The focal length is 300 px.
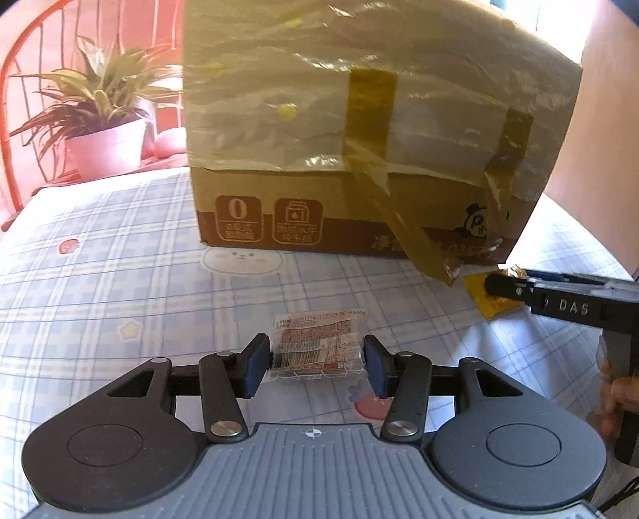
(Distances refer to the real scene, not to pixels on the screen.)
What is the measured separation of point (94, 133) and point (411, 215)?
45.3 centimetres

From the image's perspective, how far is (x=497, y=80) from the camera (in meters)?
0.120

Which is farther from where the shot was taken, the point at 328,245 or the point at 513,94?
the point at 328,245

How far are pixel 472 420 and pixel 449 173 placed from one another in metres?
0.151

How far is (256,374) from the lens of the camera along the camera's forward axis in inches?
4.18

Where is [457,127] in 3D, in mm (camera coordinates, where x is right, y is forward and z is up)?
(81, 141, 81)

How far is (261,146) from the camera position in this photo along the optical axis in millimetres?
167

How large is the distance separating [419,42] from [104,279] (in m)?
0.281

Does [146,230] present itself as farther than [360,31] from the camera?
Yes

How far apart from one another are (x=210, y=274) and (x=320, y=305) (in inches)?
3.65

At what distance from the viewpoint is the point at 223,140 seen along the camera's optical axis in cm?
16.5

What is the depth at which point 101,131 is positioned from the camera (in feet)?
1.084

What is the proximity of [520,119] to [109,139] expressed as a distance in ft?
1.647

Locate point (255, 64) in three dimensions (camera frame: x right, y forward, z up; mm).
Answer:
(-30, 123, 104)

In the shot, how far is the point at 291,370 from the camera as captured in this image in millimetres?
133

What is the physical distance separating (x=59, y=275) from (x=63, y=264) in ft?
0.050

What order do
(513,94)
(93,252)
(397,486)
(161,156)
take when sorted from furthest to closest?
(161,156), (93,252), (513,94), (397,486)

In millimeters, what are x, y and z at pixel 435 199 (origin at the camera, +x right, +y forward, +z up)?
(79, 181, 46)

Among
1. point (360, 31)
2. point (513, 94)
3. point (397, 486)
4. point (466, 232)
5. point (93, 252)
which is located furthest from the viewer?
point (93, 252)

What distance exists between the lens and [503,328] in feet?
0.718

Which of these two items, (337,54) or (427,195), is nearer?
(337,54)

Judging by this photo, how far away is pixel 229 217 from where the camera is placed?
219mm

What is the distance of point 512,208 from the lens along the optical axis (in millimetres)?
195
